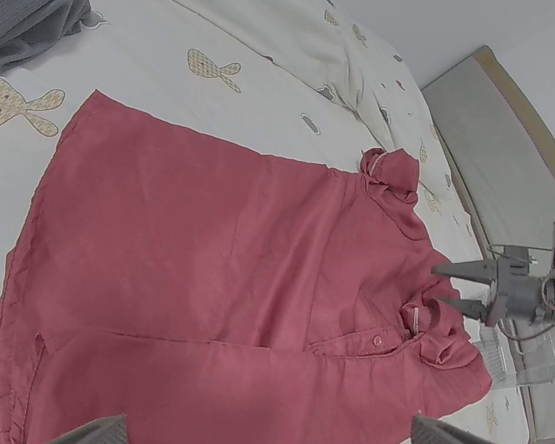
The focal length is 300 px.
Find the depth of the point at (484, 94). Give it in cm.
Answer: About 110.9 centimetres.
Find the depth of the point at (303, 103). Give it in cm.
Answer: About 51.3 centimetres.
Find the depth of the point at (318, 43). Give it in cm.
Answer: About 53.8 centimetres.
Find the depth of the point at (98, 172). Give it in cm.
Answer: About 20.6 centimetres.
